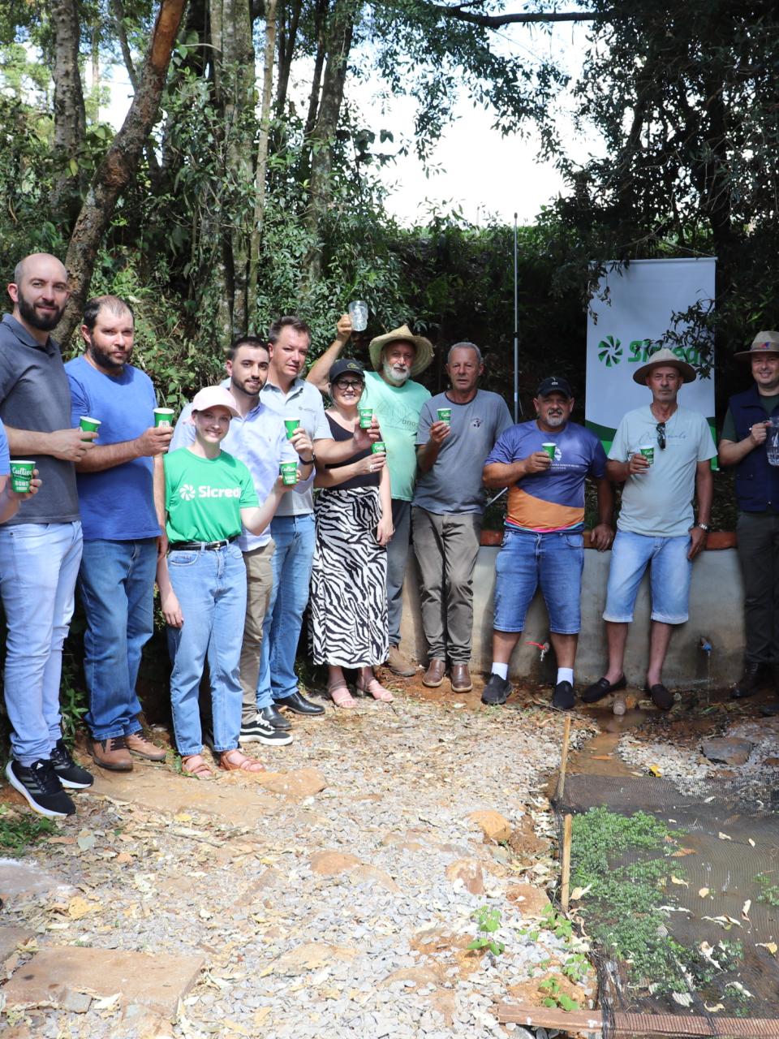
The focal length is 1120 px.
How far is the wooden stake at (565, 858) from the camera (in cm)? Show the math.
Opposite edges: (567, 814), (564, 913)
Actual size: about 37.5 cm
Size in the image = sqrt((567 - 564)^2 + (913 - 814)^2) = 99 px
Distance = focal length * actual size / size in the image = 1120 * 37.5 / 99 = 424.2 cm
